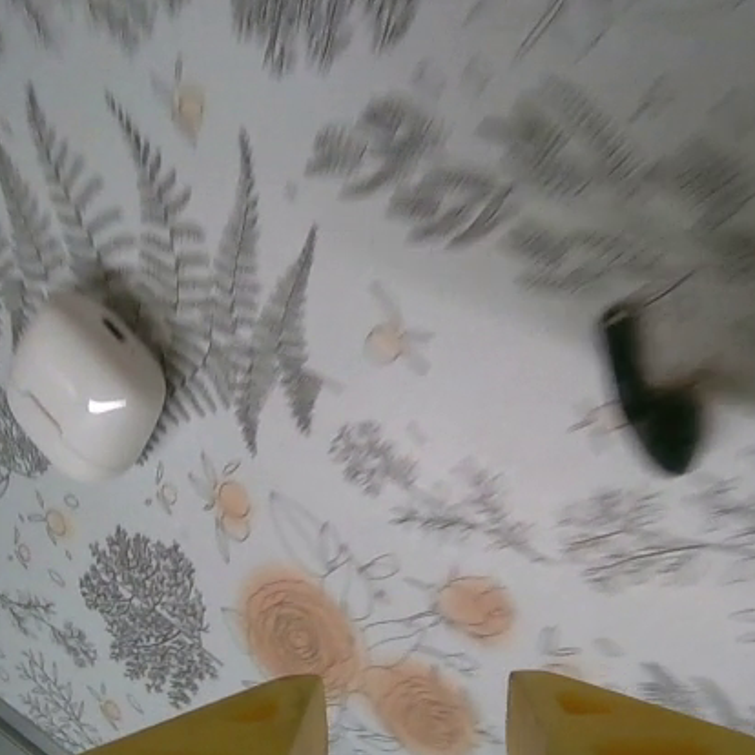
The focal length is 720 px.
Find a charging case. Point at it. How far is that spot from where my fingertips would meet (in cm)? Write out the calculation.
Where the fingertips would meet: pixel (417, 704), depth ≈ 9.3 cm
Charging case: pixel (84, 389), depth ≈ 18.2 cm
Forward = object depth - fingertip depth = 18.2 - 9.3 = 8.9 cm
Right of the fingertips ≈ -8.4 cm
Down from the fingertips ≈ -4.7 cm
Distance = √(forward² + right² + down²) = √(8.9² + (-8.4)² + (-4.7)²) = 13.1 cm
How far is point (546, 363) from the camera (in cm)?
14.6
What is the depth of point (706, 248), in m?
0.127
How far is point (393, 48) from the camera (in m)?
0.142
